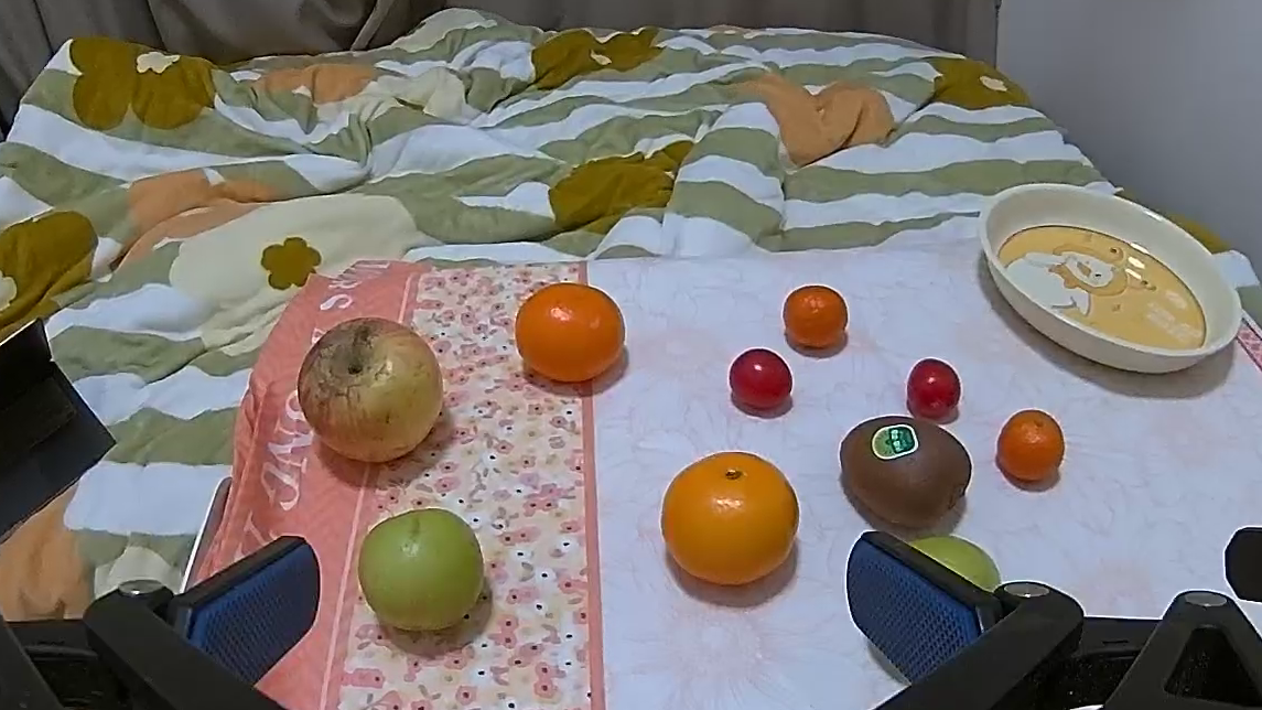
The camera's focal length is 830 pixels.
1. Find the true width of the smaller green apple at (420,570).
Approximately 5.2 centimetres.
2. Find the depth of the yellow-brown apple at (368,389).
Approximately 37.8 centimetres.
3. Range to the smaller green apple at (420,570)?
Approximately 31.6 centimetres.
